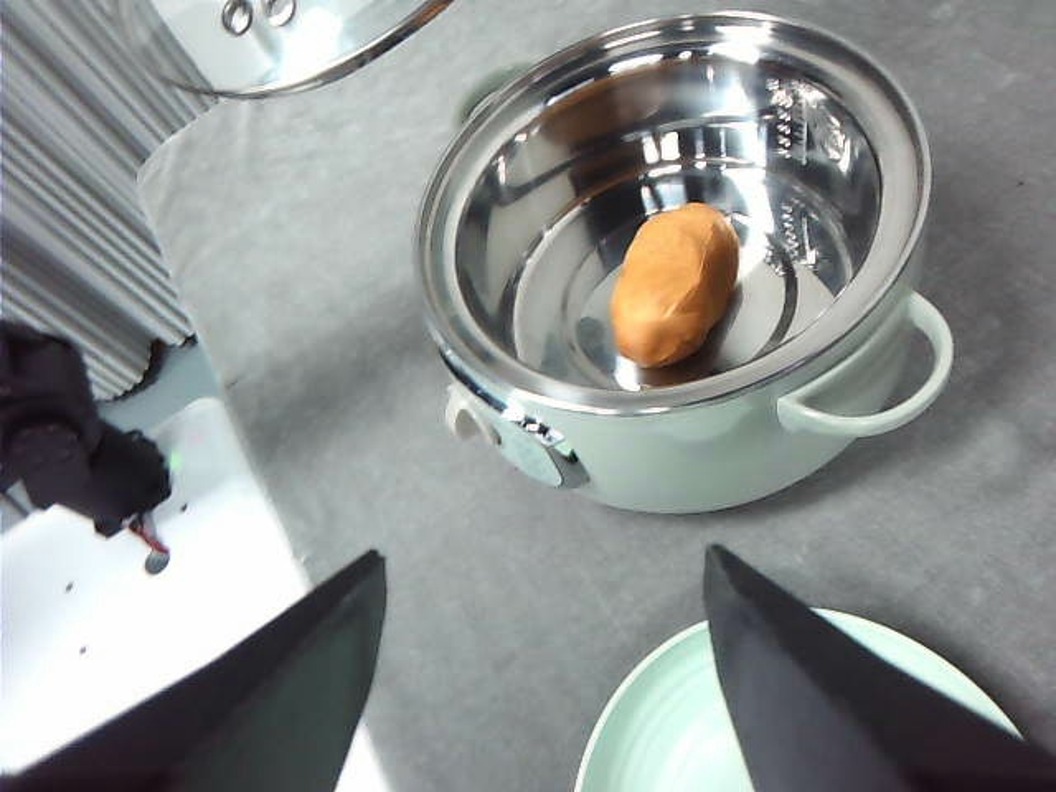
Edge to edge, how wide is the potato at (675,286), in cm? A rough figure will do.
6 cm
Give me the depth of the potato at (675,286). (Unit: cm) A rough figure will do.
37 cm
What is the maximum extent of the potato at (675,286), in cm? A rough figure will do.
9 cm
